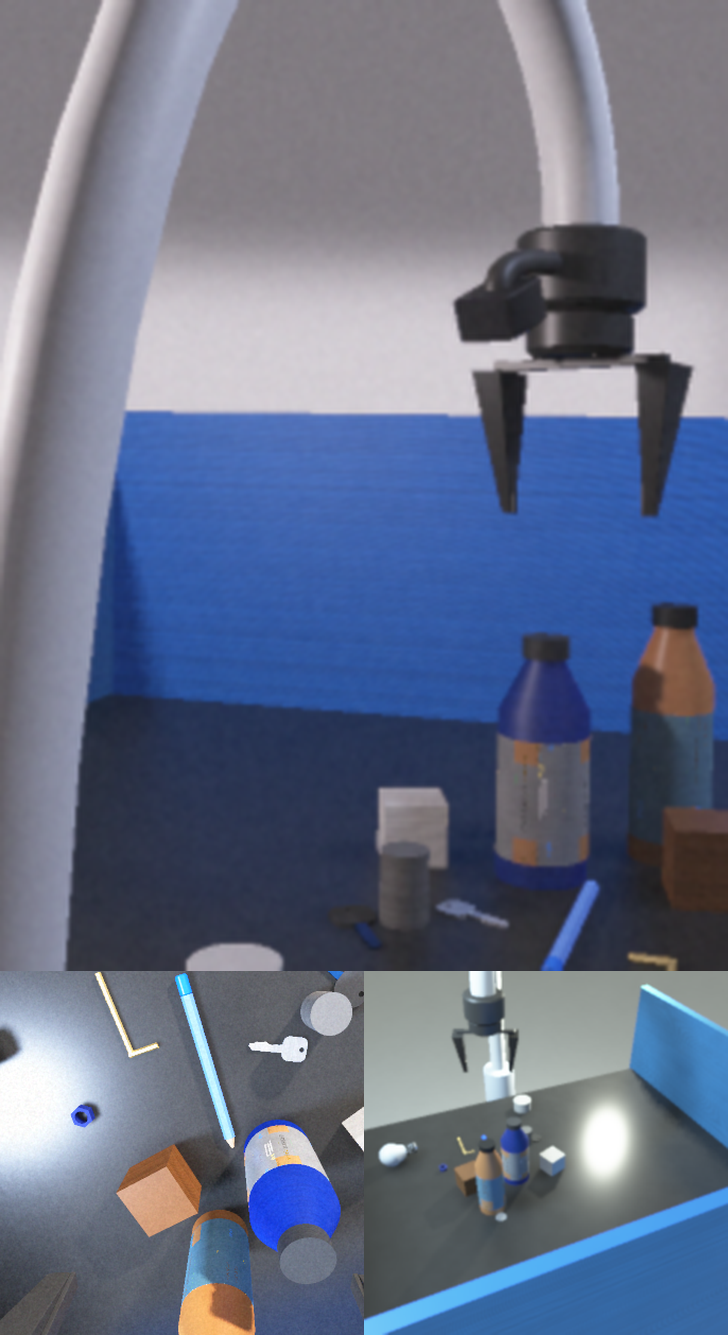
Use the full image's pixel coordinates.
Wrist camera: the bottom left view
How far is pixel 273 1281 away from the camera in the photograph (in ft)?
1.323

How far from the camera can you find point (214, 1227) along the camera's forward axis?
35.1cm

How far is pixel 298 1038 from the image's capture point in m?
0.307

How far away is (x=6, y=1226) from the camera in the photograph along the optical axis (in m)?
0.409

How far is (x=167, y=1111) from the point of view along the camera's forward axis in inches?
13.60

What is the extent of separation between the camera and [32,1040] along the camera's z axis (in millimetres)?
335

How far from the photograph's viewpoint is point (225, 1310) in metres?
0.267

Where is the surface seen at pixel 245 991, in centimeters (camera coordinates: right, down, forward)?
(4.9, -12.2, 30.1)

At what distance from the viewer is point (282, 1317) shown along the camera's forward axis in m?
0.420
